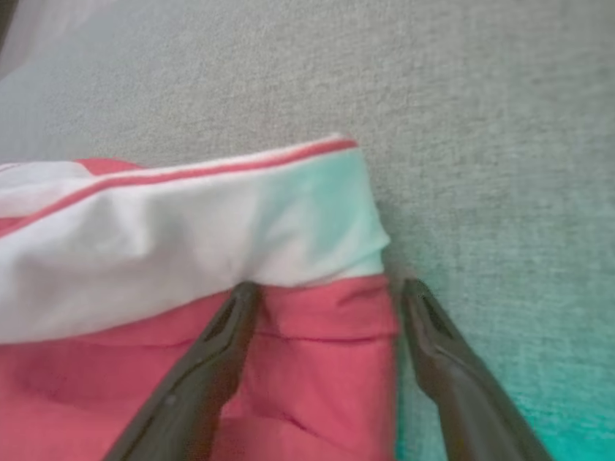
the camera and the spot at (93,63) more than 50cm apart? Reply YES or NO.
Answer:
NO.
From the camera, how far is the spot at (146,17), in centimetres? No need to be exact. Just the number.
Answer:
21
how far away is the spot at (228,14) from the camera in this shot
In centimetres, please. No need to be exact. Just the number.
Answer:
17
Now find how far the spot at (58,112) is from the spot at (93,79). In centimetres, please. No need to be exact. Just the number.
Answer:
4
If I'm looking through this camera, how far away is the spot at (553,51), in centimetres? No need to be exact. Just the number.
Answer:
9
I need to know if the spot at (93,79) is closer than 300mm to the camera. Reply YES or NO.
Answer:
YES.
